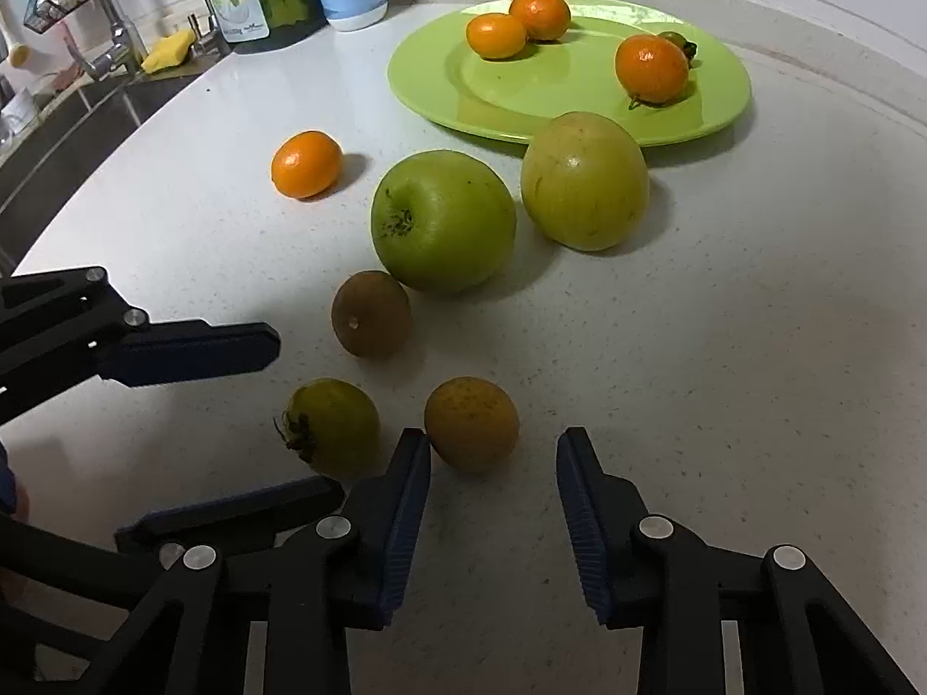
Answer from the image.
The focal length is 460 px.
[request] If the arm drove the camera straight at either of the loose orange at pixel [306, 163] or the small brownish-orange fruit at pixel [472, 423] at the same speed, which would leave less time to stop before impact?
[reply] The small brownish-orange fruit
[request] If a robot asked for the leftmost of the green apple at pixel [443, 221] and the yellowish apple at pixel [583, 181] picked the green apple at pixel [443, 221], did it make a mistake?
[reply] No
